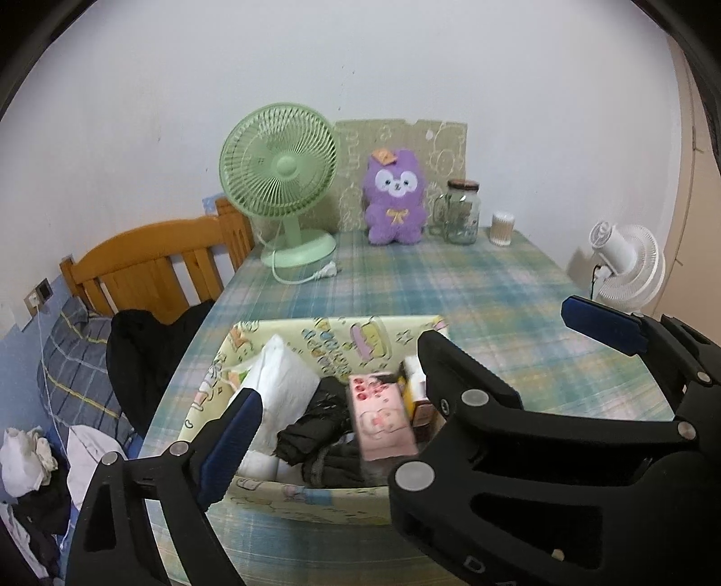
Of the white cloth located at column 284, row 374 and pixel column 196, row 133, the one with the larger depth is pixel column 196, row 133.
From the viewpoint of this photo, pixel column 529, row 107 is 18.4 inches away.
The camera is separated from pixel column 586, row 383 by 10.3 inches.
The distance between the camera and pixel column 502, row 171 comes out to 23.0 inches.
The white cloth located at column 284, row 374 lies at a distance from pixel column 265, row 236 of about 22.3 inches.
